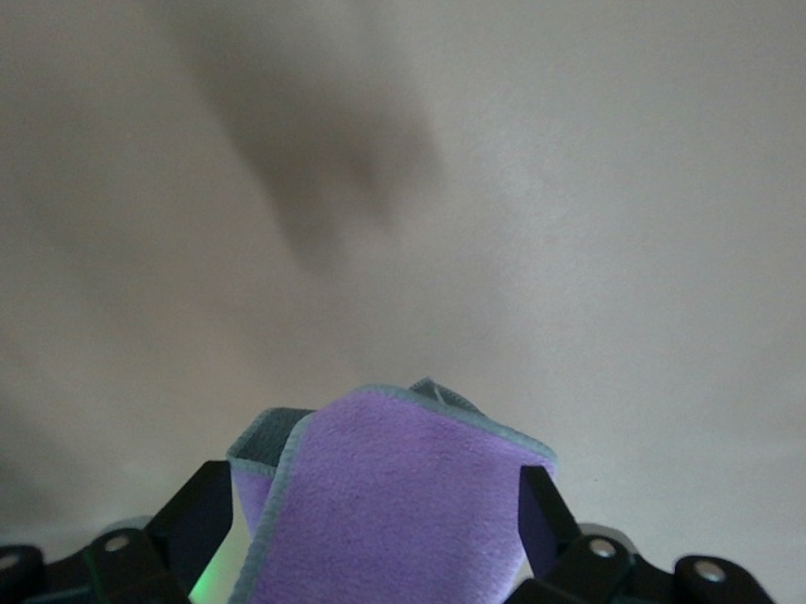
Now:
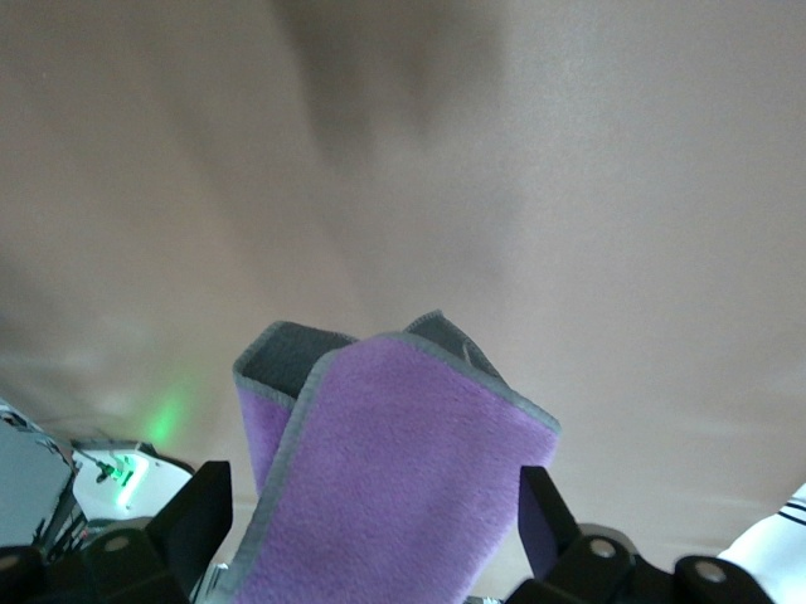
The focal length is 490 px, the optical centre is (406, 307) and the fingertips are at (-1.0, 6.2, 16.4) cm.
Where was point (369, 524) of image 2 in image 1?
[362, 569]
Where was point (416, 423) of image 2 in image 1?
[396, 464]
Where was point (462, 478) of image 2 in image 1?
[454, 512]
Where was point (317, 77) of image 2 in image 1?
[279, 197]
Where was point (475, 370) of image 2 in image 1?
[449, 407]
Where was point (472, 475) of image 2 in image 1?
[464, 508]
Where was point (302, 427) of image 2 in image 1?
[286, 485]
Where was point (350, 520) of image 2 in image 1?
[342, 567]
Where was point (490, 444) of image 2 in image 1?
[478, 476]
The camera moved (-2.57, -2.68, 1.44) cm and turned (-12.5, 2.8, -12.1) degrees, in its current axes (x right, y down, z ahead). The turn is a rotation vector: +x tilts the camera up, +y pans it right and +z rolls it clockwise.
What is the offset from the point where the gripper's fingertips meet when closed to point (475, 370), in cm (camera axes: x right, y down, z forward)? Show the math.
Same point in image 1: (449, 407)
Lens distortion: small
With the camera's turn undone = (449, 407) rotated by (12.5, -2.8, 12.1) degrees = (414, 303)
Parallax in y = 303 - 370 = -67 px
Pixels from centre = 303 - 307 = -4 px
Depth = (focal length * move down - pixels from centre * move ahead) / parallax = (490 * (-2.68) - (-4) * 1.44) / (-67) = (-1313.2 - (-5.76)) / (-67) = -1307.44 / (-67) = 19.5 cm
Right of the camera = (x - centre x) * depth / focal length = (475 - 406) * 19.5 / 490 = 2.7 cm
Down from the camera = (y - centre y) * depth / focal length = (370 - 307) * 19.5 / 490 = 2.5 cm
Offset = (right, down, depth) - fingertips = (2.7, 2.5, 19.5) - (-1.0, 6.2, 16.4) = (3.7, -3.7, 3.1) cm
Between the fingers? no
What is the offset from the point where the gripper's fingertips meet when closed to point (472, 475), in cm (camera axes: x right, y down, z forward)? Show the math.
Same point in image 1: (464, 508)
Lens distortion: small
With the camera's turn undone = (464, 508) rotated by (12.5, -2.8, 12.1) degrees = (407, 397)
Parallax in y = 397 - 475 = -78 px
Pixels from centre = 397 - 307 = 90 px
Depth = (focal length * move down - pixels from centre * move ahead) / parallax = (490 * (-2.68) - 90 * 1.44) / (-78) = (-1313.2 - 129.6) / (-78) = -1442.8 / (-78) = 18.5 cm
Right of the camera = (x - centre x) * depth / focal length = (472 - 406) * 18.5 / 490 = 2.5 cm
Down from the camera = (y - centre y) * depth / focal length = (475 - 307) * 18.5 / 490 = 6.3 cm
Offset = (right, down, depth) - fingertips = (2.5, 6.3, 18.5) - (-1.0, 6.2, 16.4) = (3.5, 0.1, 2.1) cm
Between the fingers? no
